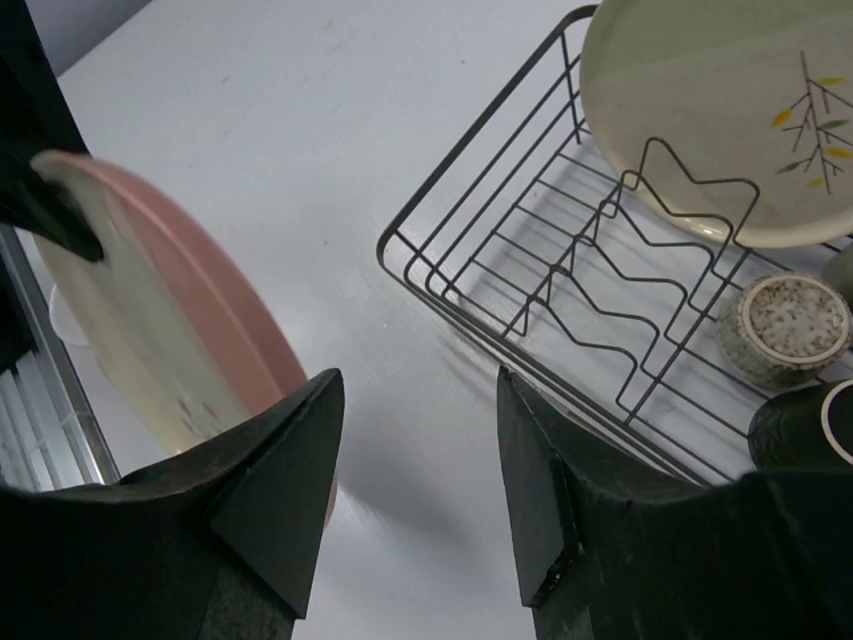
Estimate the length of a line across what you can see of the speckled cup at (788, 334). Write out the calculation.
Actual span: about 6.5 cm
Edges: (750, 285), (818, 372)
Apparent span = sqrt((818 - 750)^2 + (372 - 285)^2) = 110 px
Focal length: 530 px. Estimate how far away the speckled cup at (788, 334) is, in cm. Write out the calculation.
Depth = focal length * actual span / apparent span = 530 * 6.5 / 110 = 31.3 cm
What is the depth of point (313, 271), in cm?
49.6
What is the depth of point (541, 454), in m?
0.087
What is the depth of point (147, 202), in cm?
17.2
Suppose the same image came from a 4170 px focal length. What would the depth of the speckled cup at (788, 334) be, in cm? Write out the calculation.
Depth = focal length * actual span / apparent span = 4170 * 6.5 / 110 = 246.4 cm
